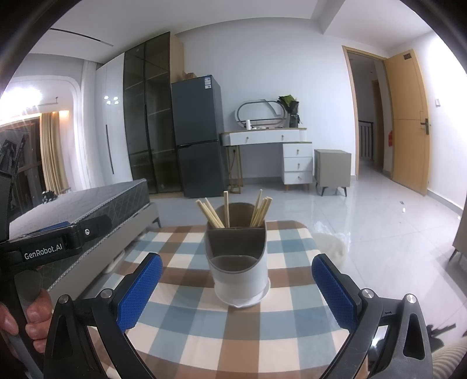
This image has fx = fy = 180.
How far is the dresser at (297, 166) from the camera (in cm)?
199.3
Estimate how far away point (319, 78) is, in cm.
181.7
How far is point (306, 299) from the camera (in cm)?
30.4
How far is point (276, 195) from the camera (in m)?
1.944
